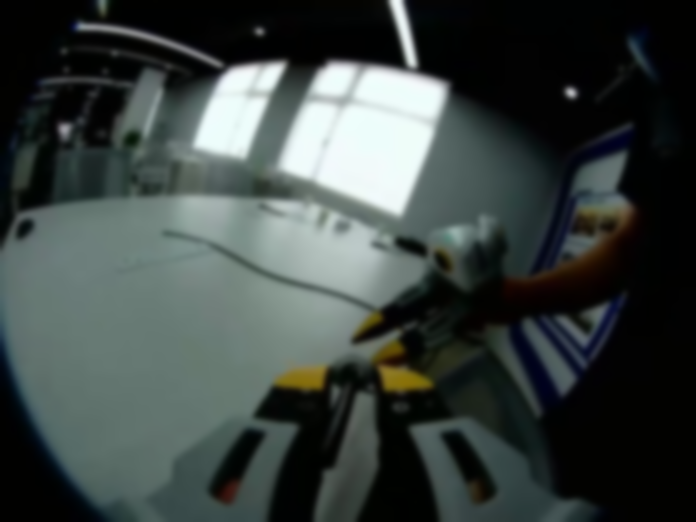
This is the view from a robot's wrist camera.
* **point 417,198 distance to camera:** 8 feet
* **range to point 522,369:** 4 feet
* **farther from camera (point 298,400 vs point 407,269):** point 407,269
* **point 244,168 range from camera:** 6 feet
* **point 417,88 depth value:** 7 feet
